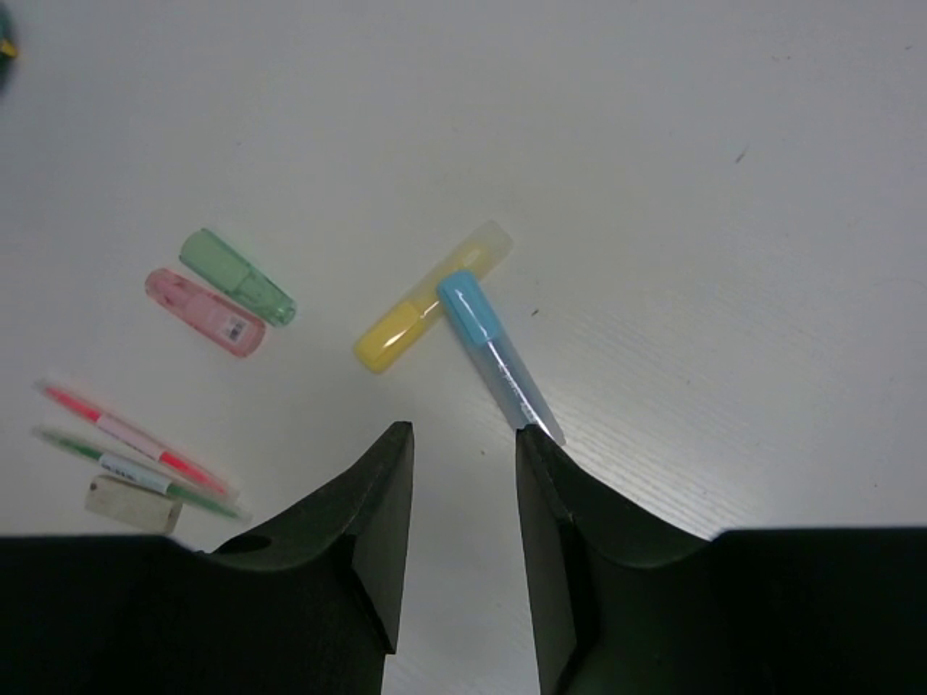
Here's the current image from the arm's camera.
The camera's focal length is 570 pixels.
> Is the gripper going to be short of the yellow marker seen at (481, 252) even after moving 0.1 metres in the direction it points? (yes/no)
yes
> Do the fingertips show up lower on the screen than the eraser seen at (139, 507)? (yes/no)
No.
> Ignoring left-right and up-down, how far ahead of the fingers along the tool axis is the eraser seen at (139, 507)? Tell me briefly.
Something like 0.073 metres.
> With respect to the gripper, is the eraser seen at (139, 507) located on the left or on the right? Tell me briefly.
Left.
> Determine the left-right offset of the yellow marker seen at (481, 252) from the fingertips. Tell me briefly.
From here, 0.009 metres to the right.
